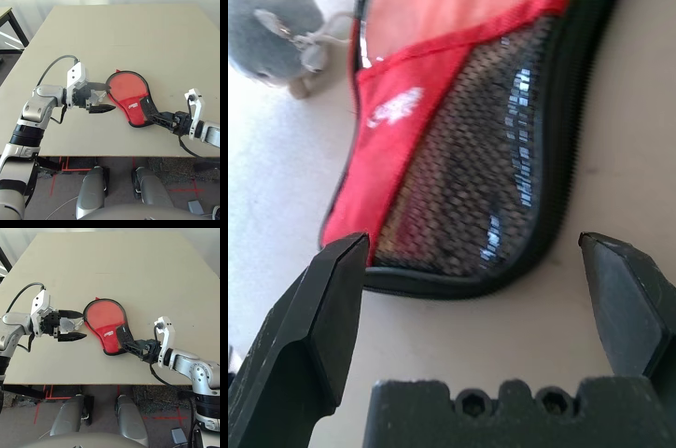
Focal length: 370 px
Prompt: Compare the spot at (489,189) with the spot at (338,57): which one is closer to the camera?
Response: spot at (489,189)

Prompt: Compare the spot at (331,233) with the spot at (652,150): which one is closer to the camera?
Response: spot at (652,150)

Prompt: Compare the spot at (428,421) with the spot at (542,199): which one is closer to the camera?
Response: spot at (428,421)

